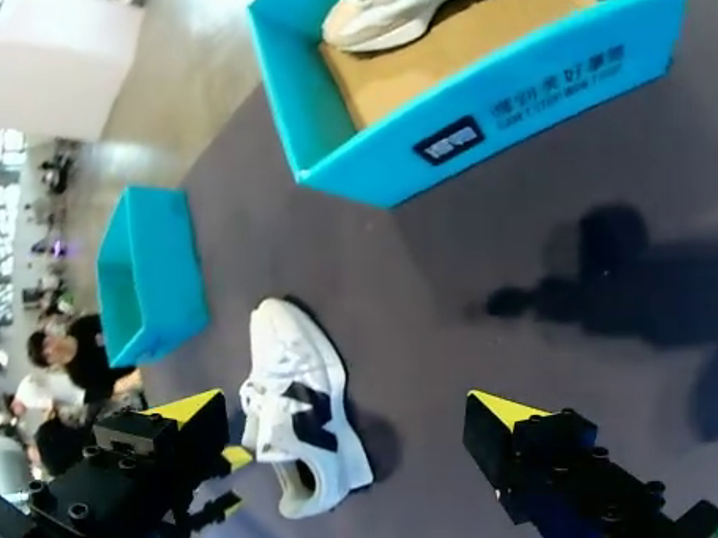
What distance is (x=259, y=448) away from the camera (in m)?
0.338

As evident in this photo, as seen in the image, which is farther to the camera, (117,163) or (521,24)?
(117,163)

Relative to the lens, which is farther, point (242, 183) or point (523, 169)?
point (242, 183)

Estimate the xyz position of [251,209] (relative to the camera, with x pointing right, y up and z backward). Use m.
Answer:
(-0.169, 0.096, -0.502)

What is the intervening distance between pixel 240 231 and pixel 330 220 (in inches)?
7.46

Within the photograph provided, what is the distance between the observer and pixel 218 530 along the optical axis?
2.242ft

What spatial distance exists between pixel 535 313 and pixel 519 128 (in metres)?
0.170

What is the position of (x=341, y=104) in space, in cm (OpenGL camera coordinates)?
(-2.0, 20.5, -37.9)

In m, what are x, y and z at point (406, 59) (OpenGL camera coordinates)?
(0.059, 0.253, -0.341)

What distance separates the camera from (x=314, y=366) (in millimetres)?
381

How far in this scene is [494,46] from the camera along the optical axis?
0.281 m

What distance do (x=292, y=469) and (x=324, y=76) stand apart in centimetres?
51.4

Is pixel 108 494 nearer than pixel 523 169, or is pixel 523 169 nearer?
pixel 108 494

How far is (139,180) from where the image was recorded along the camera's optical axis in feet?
9.562

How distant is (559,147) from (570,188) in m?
0.041

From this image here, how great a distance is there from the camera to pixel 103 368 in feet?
4.421

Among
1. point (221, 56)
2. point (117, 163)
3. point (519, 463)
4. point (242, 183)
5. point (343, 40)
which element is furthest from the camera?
point (117, 163)

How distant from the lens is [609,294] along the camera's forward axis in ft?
0.779

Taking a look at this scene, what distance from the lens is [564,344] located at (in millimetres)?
262

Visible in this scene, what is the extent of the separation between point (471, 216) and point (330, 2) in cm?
34.5

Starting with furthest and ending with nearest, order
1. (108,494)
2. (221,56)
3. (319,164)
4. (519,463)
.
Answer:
1. (221,56)
2. (319,164)
3. (519,463)
4. (108,494)

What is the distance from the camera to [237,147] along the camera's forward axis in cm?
52.9

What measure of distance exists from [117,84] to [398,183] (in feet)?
19.639
